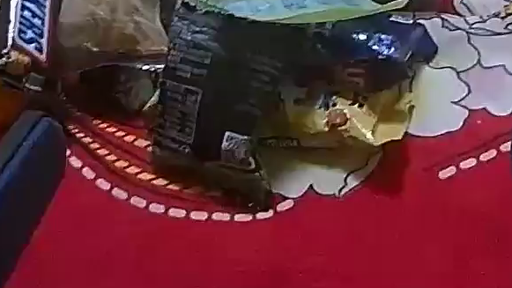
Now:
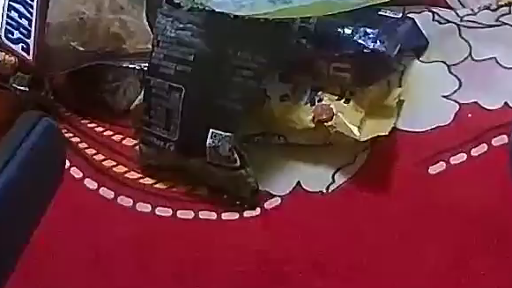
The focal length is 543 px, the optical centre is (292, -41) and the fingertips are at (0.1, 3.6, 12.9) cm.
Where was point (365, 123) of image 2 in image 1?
[378, 128]
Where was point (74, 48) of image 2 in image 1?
[88, 49]
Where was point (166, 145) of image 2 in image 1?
[181, 148]
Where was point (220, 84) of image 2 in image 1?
[237, 88]
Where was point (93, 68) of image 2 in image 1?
[107, 69]
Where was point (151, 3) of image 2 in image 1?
[164, 5]
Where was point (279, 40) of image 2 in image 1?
[295, 44]
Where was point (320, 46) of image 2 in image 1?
[335, 51]
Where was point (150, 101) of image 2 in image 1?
[165, 104]
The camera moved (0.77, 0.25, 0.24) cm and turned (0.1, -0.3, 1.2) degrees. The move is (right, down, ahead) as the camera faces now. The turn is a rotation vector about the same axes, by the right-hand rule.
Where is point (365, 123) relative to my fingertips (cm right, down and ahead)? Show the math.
Same point in image 1: (378, 128)
Lens distortion: small
With the camera's turn undone = (378, 128) rotated by (-0.1, 0.3, -1.2) degrees = (385, 127)
Shift in x = 385 − 365 = 20 px
Pixels from centre = 385 − 292 = 93 px
Depth = (focal length × move right − pixels from centre × move ahead) ÷ shift = (543 × 0.77 − 93 × 0.24) ÷ 20 = (418.11 − 22.32) ÷ 20 = 395.79 ÷ 20 = 19.8 cm
Right of the camera ≈ 2.8 cm
Down from the camera ≈ 6.2 cm
Offset = (right, down, depth) − fingertips = (2.8, 6.2, 19.8) − (0.1, 3.6, 12.9) = (2.7, 2.6, 6.9) cm
Between the fingers? no
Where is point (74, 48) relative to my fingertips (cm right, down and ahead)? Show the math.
Same point in image 1: (88, 49)
Lens distortion: too large to triangulate
Estimated depth ≈ 22.0 cm
Right of the camera ≈ -9.5 cm
Down from the camera ≈ 3.9 cm
Offset = (right, down, depth) − fingertips = (-9.5, 3.9, 22.0) − (0.1, 3.6, 12.9) = (-9.6, 0.3, 9.1) cm
Between the fingers? no
